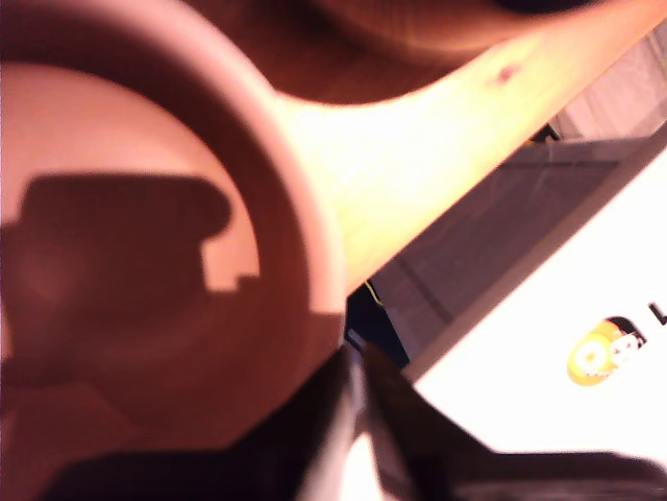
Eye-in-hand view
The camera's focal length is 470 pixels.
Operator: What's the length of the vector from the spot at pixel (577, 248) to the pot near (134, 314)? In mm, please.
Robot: approx 231 millimeters
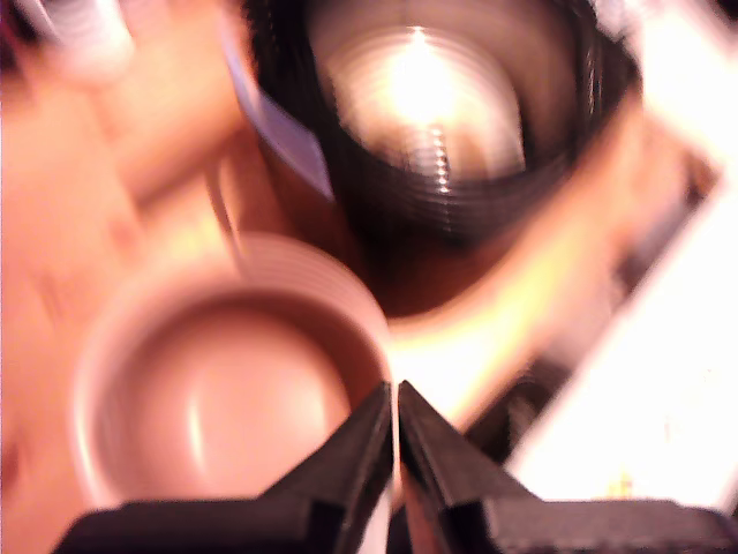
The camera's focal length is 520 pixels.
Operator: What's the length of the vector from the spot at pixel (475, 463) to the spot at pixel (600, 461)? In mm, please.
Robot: approx 347 millimeters
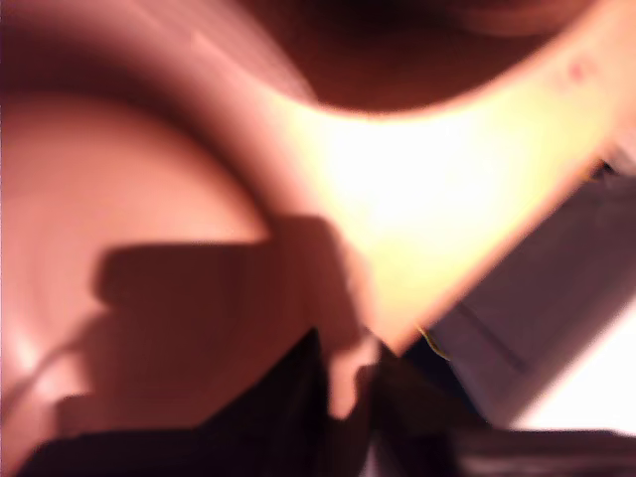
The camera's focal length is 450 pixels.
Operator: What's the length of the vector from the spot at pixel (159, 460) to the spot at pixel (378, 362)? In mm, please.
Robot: approx 61 millimeters
